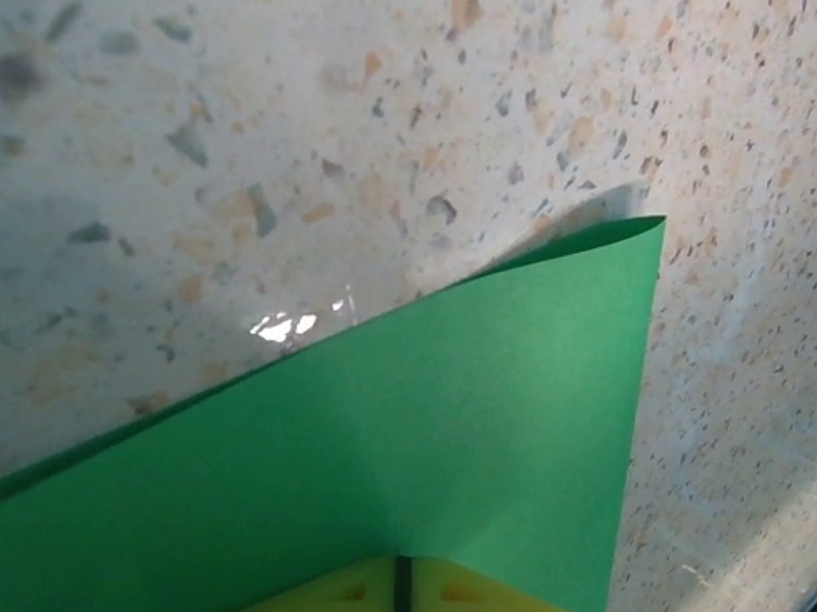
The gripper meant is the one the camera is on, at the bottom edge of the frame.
Camera frame vertical offset sign from the gripper axis for the green sheet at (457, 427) ... up
